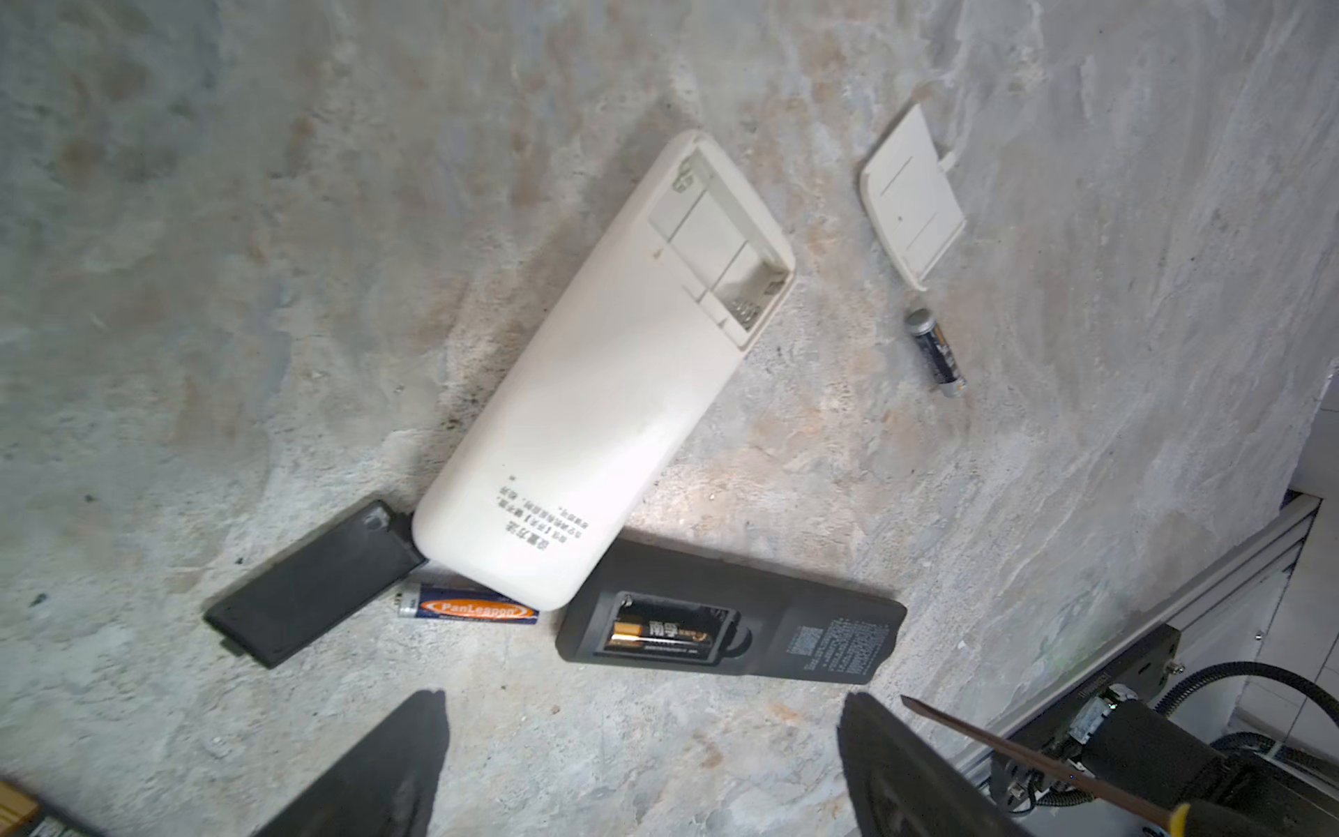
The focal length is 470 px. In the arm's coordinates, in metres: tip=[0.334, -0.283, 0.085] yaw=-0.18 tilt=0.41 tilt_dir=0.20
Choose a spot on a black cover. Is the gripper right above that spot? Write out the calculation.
Black cover: pixel (311, 582)
Spot straight below the gripper: (571, 563)
Error right in the image ≈ -0.070 m
Error up in the image ≈ 0.001 m
Image right, in the arm's axes = (cos(yaw), sin(yaw)) = (cos(-0.18), sin(-0.18)) = (0.984, -0.179)
Image up, in the arm's axes = (-sin(yaw), cos(yaw)) = (0.179, 0.984)
Move = error right · image right + error up · image up = -0.070 · (0.984, -0.179) + 0.001 · (0.179, 0.984) = (-0.069, 0.014) m
Target = tip + move = (0.334, -0.283) + (-0.069, 0.014) = (0.265, -0.269) m
Length of the move = √((-0.069)² + 0.014²) = 0.070 m
Lined up (within 0.02 m)? 0.070 ≥ 0.02, so no
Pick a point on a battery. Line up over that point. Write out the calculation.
Battery: pixel (656, 633)
Spot straight below the gripper: (571, 563)
Error right in the image ≈ 0.030 m
Error up in the image ≈ -0.035 m
Image right, in the arm's axes = (cos(yaw), sin(yaw)) = (cos(-0.18), sin(-0.18)) = (0.984, -0.179)
Image up, in the arm's axes = (-sin(yaw), cos(yaw)) = (0.179, 0.984)
Move = error right · image right + error up · image up = 0.030 · (0.984, -0.179) + (-0.035) · (0.179, 0.984) = (0.023, -0.040) m
Target = tip + move = (0.334, -0.283) + (0.023, -0.040) = (0.357, -0.323) m
Length of the move = √(0.023² + (-0.040)²) = 0.046 m
Lined up already (within 0.02 m)? 0.046 ≥ 0.02, so no
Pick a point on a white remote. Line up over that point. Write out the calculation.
White remote: pixel (579, 406)
Spot straight below the gripper: (571, 563)
Error right in the image ≈ 0.005 m
Error up in the image ≈ 0.047 m
Image right, in the arm's axes = (cos(yaw), sin(yaw)) = (cos(-0.18), sin(-0.18)) = (0.984, -0.179)
Image up, in the arm's axes = (-sin(yaw), cos(yaw)) = (0.179, 0.984)
Move = error right · image right + error up · image up = 0.005 · (0.984, -0.179) + 0.047 · (0.179, 0.984) = (0.013, 0.045) m
Target = tip + move = (0.334, -0.283) + (0.013, 0.045) = (0.347, -0.238) m
Length of the move = √(0.013² + 0.045²) = 0.047 m
Lined up already (within 0.02 m)? 0.047 ≥ 0.02, so no
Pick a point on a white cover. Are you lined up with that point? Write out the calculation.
White cover: pixel (914, 192)
Spot straight below the gripper: (571, 563)
Error right in the image ≈ 0.134 m
Error up in the image ≈ 0.107 m
Image right, in the arm's axes = (cos(yaw), sin(yaw)) = (cos(-0.18), sin(-0.18)) = (0.984, -0.179)
Image up, in the arm's axes = (-sin(yaw), cos(yaw)) = (0.179, 0.984)
Move = error right · image right + error up · image up = 0.134 · (0.984, -0.179) + 0.107 · (0.179, 0.984) = (0.151, 0.081) m
Target = tip + move = (0.334, -0.283) + (0.151, 0.081) = (0.485, -0.202) m
Length of the move = √(0.151² + 0.081²) = 0.171 m
Lined up (within 0.02 m)? 0.171 ≥ 0.02, so no
